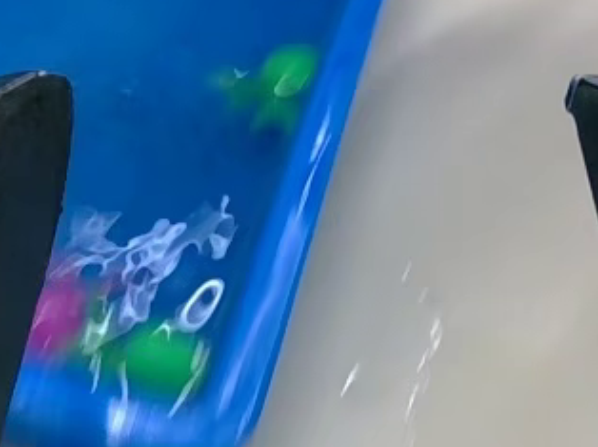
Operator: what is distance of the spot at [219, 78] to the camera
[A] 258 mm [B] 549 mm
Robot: [A]
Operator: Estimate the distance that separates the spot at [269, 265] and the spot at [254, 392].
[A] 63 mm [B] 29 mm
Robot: [B]
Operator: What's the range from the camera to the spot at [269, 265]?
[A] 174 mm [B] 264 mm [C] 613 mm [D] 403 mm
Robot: [A]
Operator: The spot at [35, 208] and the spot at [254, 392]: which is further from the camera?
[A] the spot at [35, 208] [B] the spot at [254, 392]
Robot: [B]
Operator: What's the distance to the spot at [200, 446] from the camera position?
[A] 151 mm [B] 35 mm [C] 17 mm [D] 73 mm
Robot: [A]
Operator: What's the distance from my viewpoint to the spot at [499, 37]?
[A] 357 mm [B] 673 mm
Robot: [A]
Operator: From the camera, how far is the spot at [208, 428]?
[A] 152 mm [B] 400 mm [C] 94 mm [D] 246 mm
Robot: [A]
